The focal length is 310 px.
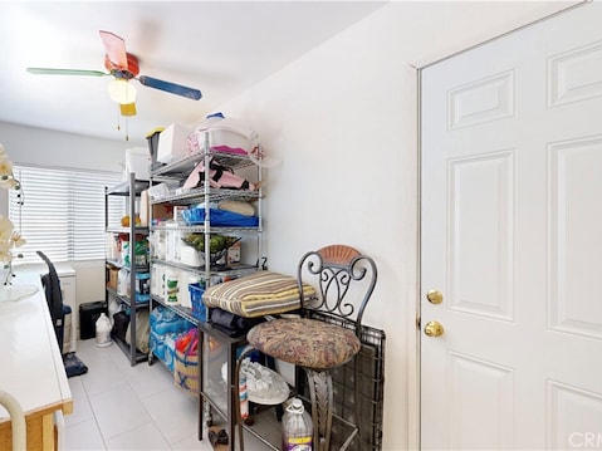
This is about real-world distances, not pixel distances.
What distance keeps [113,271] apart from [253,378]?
2.41 meters

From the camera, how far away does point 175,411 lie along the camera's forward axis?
200 cm

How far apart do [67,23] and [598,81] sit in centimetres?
228

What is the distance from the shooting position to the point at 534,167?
1.19 m

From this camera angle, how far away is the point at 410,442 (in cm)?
149

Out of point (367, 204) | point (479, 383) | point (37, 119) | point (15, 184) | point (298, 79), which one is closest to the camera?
point (15, 184)

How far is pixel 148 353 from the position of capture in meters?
2.69

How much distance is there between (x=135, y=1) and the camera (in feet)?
4.53

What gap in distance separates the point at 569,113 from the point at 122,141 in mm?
4108

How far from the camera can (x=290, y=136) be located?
6.79ft

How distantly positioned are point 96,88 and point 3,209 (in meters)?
1.92

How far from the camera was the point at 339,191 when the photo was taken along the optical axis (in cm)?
176

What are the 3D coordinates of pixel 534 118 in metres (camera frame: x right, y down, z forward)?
(0.80, -0.37, 1.19)

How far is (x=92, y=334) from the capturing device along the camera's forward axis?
3.15m

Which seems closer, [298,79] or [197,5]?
[197,5]

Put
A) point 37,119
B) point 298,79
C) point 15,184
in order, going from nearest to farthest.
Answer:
point 15,184
point 298,79
point 37,119

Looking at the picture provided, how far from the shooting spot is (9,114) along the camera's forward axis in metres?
2.63

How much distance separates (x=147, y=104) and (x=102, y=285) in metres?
2.34

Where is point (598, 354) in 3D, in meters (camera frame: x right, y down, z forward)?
(0.92, 0.41, 1.09)

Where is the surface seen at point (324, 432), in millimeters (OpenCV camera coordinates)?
(91, 883, 1331)

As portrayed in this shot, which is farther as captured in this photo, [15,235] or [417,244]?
[417,244]

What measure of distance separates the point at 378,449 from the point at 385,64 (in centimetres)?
186

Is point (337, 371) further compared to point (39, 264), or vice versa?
point (39, 264)
